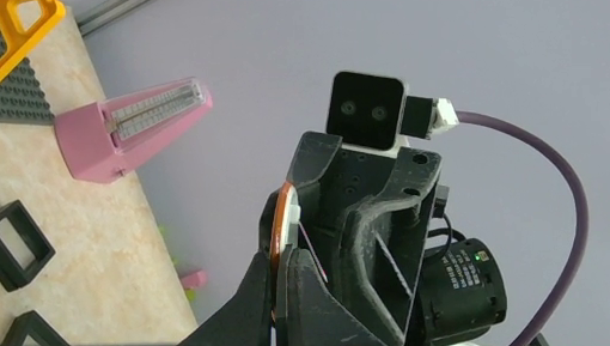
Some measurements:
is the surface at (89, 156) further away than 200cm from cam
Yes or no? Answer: No.
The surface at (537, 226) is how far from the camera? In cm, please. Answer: Around 84.0cm.
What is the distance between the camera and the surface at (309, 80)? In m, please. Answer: Around 0.897m.
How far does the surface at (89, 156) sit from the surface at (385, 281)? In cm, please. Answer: Around 56.1cm.
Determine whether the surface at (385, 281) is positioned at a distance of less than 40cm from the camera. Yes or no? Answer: Yes.
